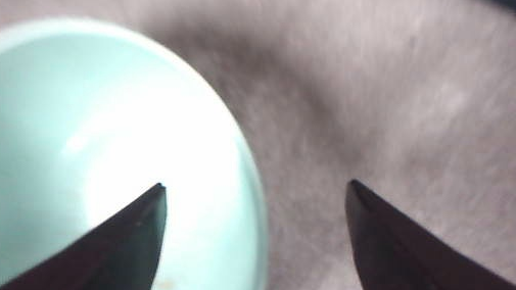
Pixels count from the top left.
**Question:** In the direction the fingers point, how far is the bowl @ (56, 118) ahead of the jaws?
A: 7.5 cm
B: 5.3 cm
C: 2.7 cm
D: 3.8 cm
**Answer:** B

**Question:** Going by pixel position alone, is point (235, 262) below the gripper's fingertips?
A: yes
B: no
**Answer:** A

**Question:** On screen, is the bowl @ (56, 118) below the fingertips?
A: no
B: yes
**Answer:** A

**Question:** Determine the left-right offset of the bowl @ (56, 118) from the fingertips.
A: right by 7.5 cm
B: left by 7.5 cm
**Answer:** B

